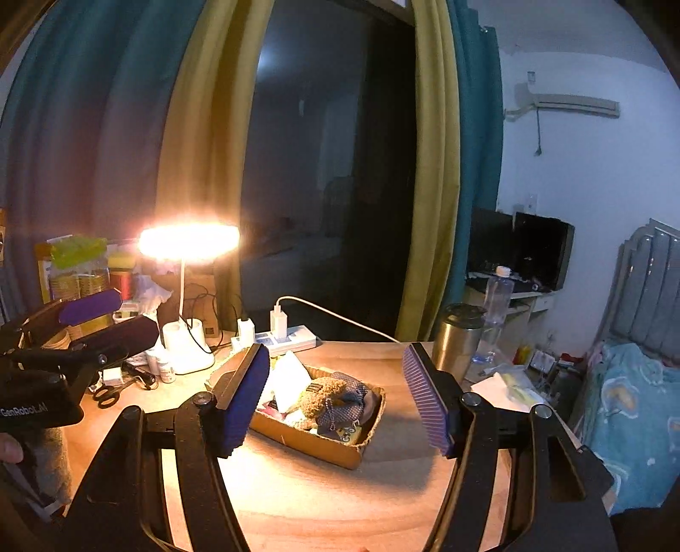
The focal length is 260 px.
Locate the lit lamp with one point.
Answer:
(189, 240)

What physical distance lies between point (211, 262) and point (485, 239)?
1.468 metres

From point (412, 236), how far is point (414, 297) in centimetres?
24.5

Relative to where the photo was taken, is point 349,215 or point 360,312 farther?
point 360,312

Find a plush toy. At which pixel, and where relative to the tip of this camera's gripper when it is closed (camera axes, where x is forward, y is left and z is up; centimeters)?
[323, 397], offset (19.2, 1.8, -12.3)

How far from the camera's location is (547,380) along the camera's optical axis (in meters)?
1.362

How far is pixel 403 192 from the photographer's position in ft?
3.399

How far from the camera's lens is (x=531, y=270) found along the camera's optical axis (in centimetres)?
139.0

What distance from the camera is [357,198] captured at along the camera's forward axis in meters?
0.988

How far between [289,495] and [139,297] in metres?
0.445

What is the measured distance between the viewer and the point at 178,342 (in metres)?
0.452

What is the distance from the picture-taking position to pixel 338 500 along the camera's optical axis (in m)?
0.237

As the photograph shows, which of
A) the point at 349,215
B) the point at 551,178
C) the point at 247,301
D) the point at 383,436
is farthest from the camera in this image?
the point at 551,178

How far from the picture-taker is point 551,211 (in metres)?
1.403

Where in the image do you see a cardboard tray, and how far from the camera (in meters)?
(317, 444), 0.283 meters

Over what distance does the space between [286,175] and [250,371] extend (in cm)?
86.7

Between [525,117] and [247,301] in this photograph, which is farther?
[525,117]

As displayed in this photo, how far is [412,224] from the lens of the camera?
0.977 m

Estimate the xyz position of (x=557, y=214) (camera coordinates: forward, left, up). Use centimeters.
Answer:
(136.4, -162.4, 46.4)

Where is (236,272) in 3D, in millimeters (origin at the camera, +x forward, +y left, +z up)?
(650, 262, 12)
